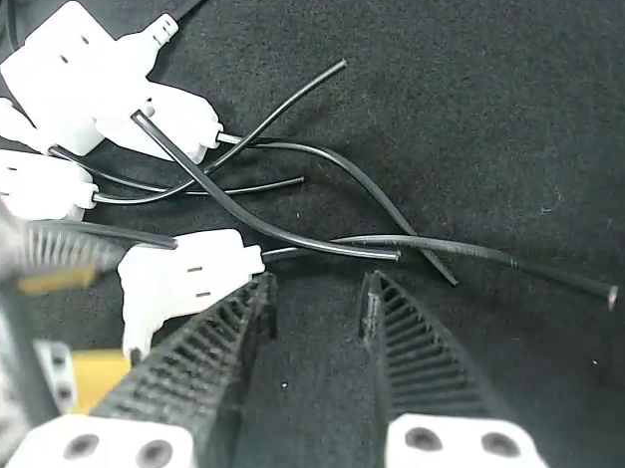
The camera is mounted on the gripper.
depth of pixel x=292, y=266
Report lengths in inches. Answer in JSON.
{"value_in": 7.9}
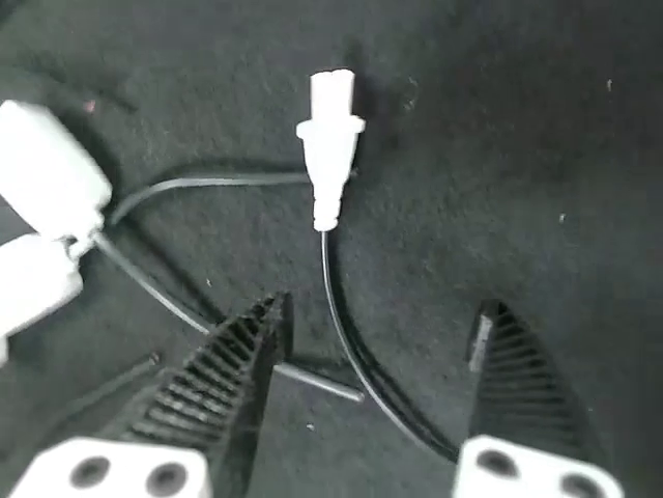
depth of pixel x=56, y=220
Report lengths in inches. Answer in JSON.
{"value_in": 7.3}
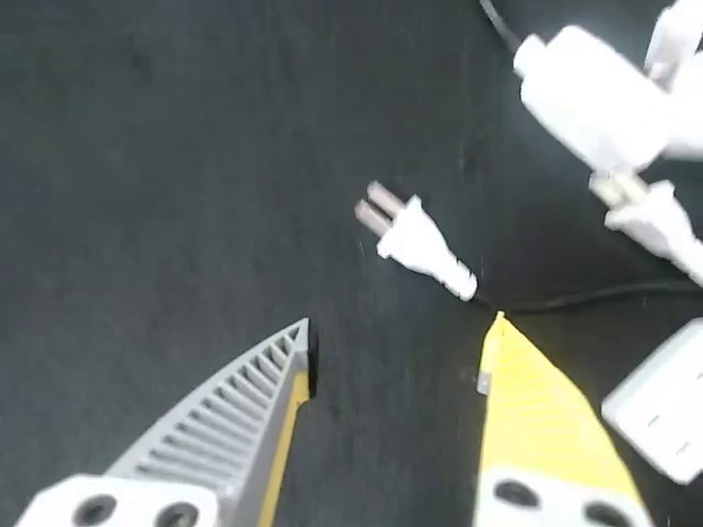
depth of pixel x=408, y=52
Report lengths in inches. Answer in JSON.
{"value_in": 7.8}
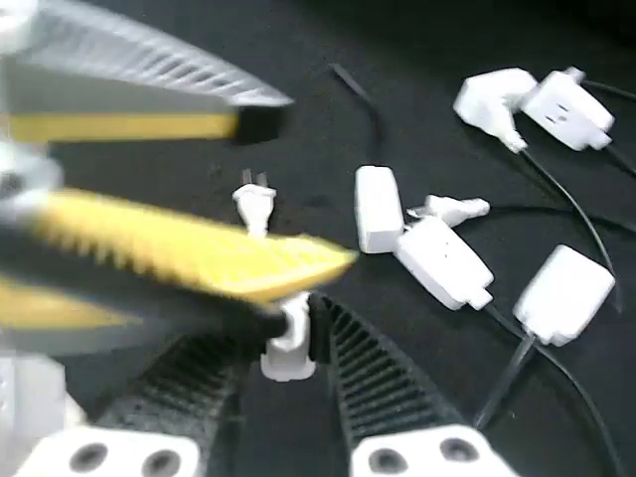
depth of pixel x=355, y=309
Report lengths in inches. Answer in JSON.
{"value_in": 10.1}
